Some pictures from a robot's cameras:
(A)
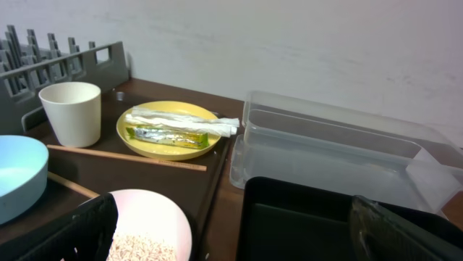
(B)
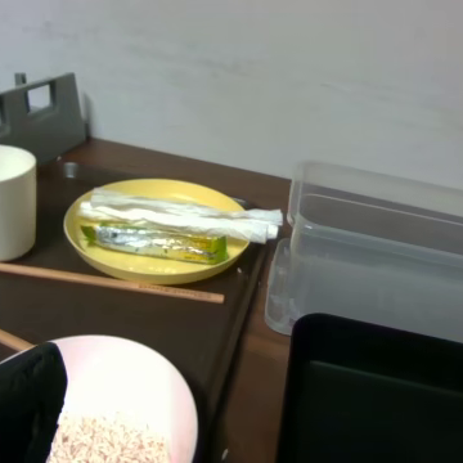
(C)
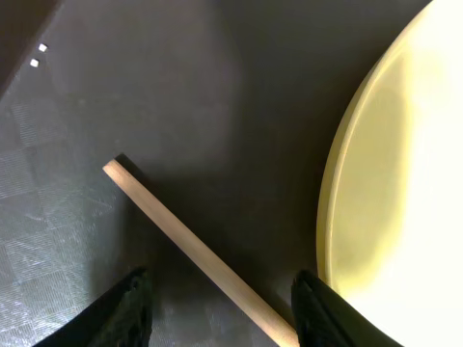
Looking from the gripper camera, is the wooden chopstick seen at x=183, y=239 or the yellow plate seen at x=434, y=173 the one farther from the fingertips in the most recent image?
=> The yellow plate.
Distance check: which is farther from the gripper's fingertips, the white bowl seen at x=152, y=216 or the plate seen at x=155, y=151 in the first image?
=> The plate.
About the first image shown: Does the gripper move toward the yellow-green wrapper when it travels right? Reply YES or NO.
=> NO.
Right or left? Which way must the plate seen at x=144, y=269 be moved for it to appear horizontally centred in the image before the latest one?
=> Right.
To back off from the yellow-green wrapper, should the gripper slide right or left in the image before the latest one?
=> Right.
